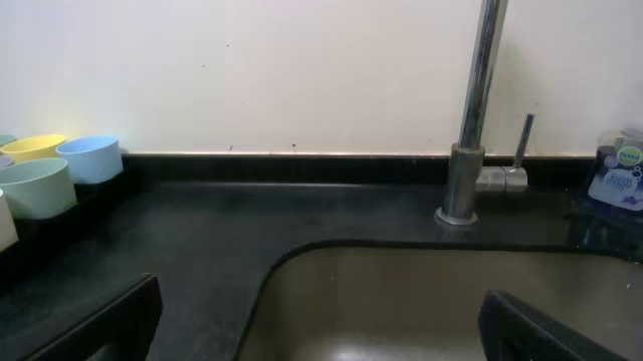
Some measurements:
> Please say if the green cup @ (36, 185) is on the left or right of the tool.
left
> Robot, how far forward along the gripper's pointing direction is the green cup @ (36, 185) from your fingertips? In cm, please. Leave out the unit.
24.6
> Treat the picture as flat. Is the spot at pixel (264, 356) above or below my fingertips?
below
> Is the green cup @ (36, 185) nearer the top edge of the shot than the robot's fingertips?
yes
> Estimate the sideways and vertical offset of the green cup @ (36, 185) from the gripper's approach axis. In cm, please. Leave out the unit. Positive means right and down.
[-32.3, 9.9]
